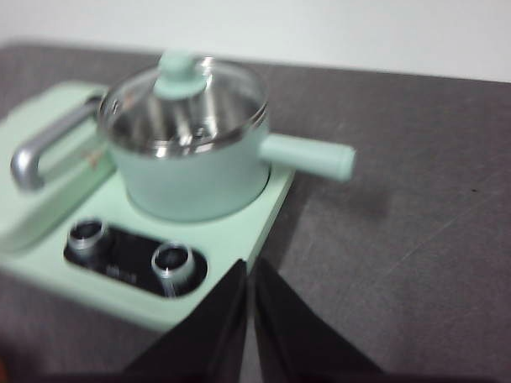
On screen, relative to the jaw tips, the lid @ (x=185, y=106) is higher.
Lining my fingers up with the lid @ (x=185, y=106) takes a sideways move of 5.7 cm left.
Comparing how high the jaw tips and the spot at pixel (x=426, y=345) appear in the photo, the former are higher.
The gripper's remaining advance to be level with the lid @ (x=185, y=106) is 23.7 cm.
